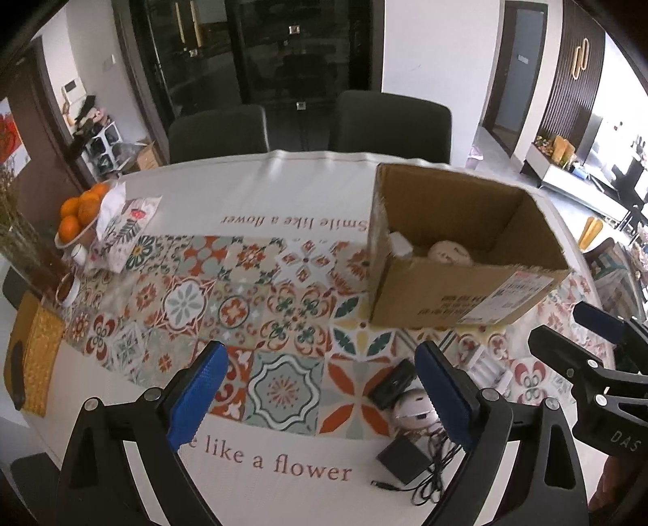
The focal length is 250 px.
**Estimate the real-world distance between point x=407, y=465 and point x=452, y=267. (Unit: centimeters) Leave out the unit.**
21.4

**camera to point x=407, y=465 distance pls
(Unit: centimeters) Leave out the unit.**
20.1

**Distance of point x=203, y=293 from the lens, in centimeters? Leave out the unit.**
36.4

